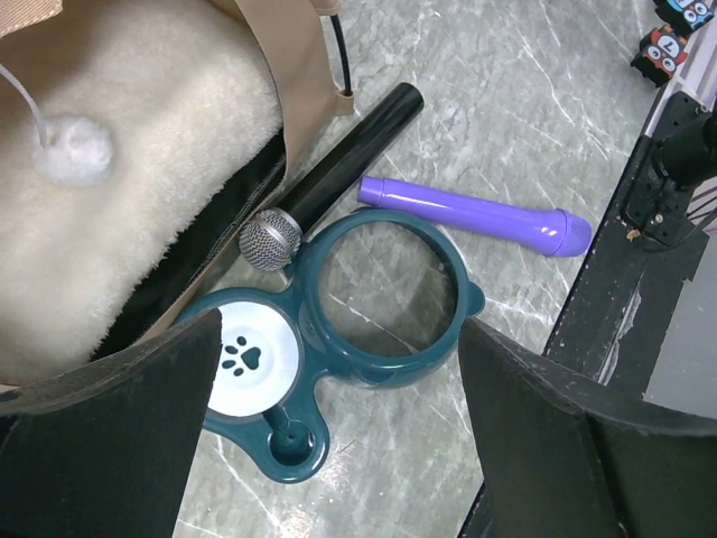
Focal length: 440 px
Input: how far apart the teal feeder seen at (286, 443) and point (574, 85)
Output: 50.2 centimetres
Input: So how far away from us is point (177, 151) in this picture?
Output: 29.7 centimetres
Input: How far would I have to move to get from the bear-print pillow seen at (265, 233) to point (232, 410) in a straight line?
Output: The camera can't see the bear-print pillow from here.
